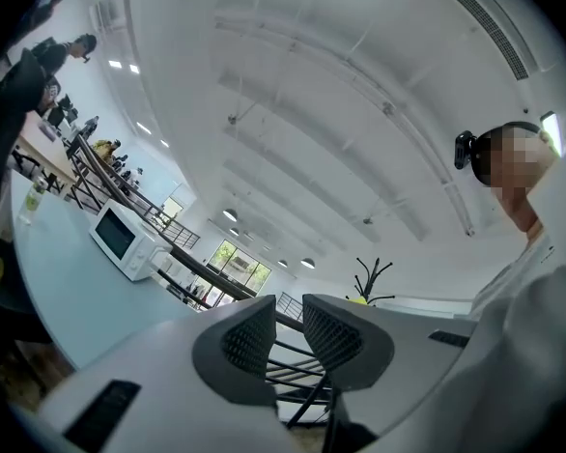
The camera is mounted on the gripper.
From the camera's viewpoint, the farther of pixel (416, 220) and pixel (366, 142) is pixel (416, 220).
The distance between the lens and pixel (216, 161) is 473 centimeters.
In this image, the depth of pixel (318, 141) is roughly 232 centimeters.
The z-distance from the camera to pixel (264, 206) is 571 centimeters.
